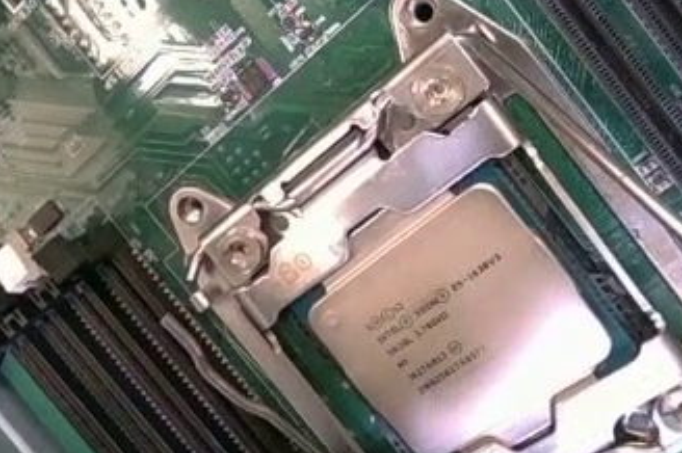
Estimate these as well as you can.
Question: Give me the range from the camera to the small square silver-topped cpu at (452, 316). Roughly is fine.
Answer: Looking through the camera, the small square silver-topped cpu at (452, 316) is about 15 cm away.

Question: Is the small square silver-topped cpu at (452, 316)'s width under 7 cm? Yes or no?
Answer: yes

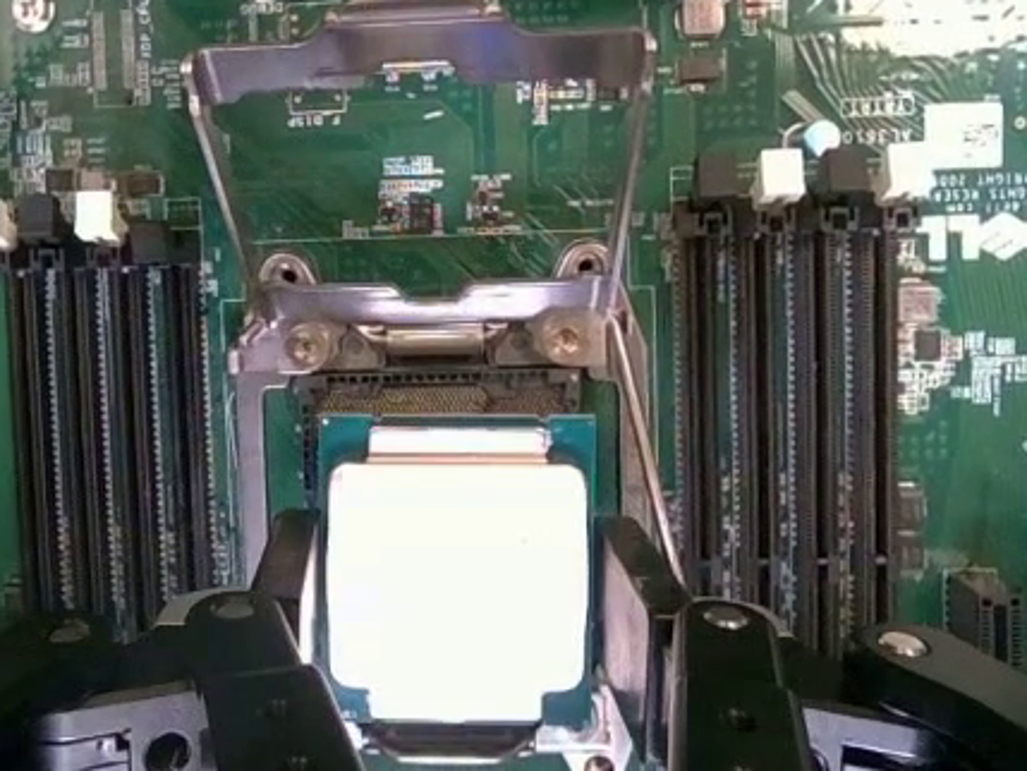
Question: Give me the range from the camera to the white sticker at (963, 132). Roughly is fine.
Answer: Looking through the camera, the white sticker at (963, 132) is about 17 cm away.

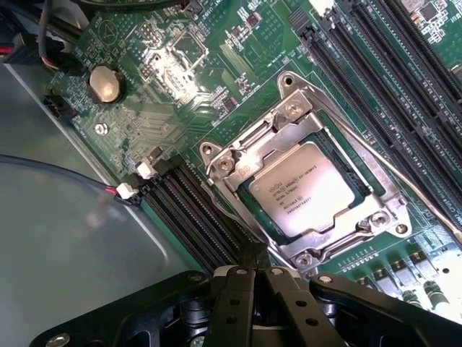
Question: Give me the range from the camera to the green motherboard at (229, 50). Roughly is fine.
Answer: Looking through the camera, the green motherboard at (229, 50) is about 14 cm away.

